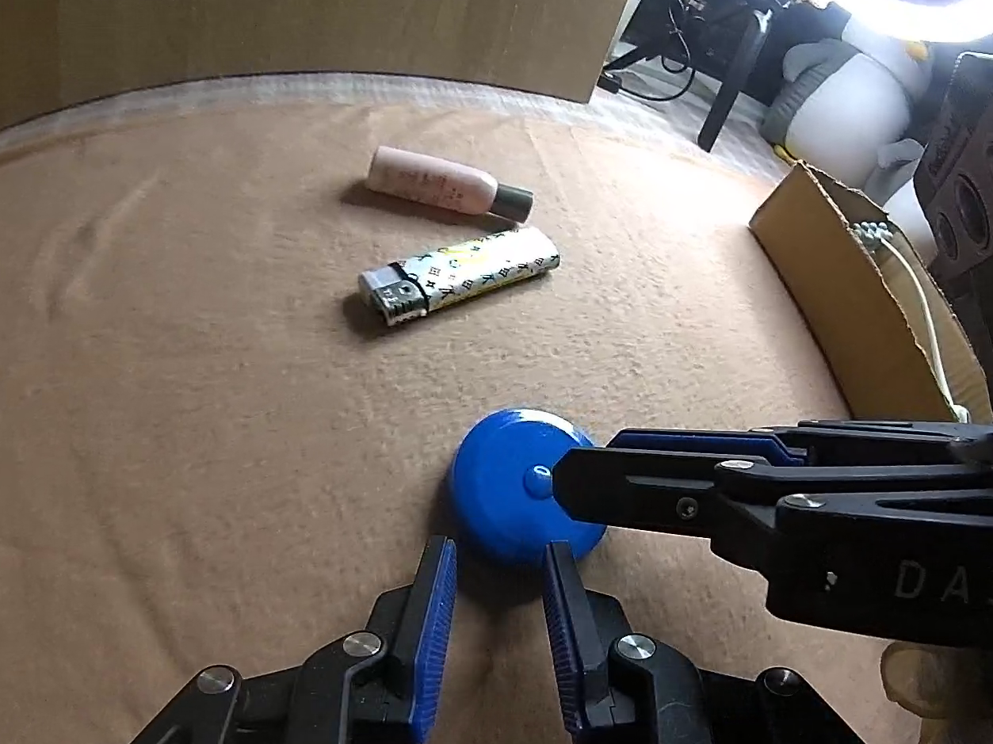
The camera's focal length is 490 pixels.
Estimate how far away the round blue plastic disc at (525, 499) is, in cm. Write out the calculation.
True size ≈ 4.7 cm
Edges: (513, 409), (535, 565)
Size in the image = √((535 - 513)² + (565 - 409)²) = 158 px
Depth = focal length · true size / size in the image = 490 · 4.7 / 158 = 14.6 cm
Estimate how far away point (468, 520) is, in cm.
13.4
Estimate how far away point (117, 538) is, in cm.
10.5
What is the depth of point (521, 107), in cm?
28.1
